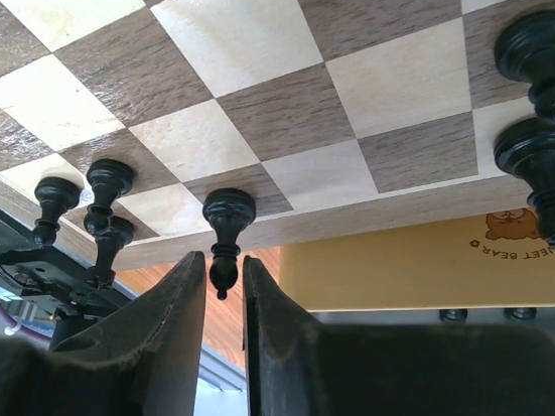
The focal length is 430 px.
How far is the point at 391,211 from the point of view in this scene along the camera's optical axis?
16.1 centimetres

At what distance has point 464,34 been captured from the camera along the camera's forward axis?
9.9 centimetres

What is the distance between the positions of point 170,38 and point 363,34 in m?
0.04

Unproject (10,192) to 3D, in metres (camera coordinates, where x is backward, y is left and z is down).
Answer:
(-0.159, 0.104, -0.006)

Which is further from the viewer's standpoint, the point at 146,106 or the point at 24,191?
the point at 24,191

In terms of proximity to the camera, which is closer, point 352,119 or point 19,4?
point 19,4

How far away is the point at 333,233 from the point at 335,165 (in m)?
0.04

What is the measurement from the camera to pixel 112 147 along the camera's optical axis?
0.442 feet

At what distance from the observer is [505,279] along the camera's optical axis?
165 millimetres

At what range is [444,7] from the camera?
0.308ft

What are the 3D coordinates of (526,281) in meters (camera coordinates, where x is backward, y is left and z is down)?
(-0.163, -0.089, 0.027)

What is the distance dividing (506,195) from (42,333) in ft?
1.29

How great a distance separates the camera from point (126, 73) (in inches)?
4.31

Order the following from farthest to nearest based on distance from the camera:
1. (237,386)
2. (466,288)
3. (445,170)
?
1. (237,386)
2. (466,288)
3. (445,170)

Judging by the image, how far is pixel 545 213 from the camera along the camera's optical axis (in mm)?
113

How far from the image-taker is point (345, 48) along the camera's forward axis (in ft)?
0.34

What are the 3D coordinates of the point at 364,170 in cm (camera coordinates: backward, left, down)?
(-14.1, -2.7, -1.2)

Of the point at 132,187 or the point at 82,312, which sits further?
the point at 82,312

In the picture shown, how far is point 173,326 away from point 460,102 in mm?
90

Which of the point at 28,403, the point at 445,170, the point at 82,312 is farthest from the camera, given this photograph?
the point at 82,312

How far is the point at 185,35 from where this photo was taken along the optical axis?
0.329 ft

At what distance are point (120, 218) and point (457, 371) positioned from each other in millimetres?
158

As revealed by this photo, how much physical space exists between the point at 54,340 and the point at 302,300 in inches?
9.08
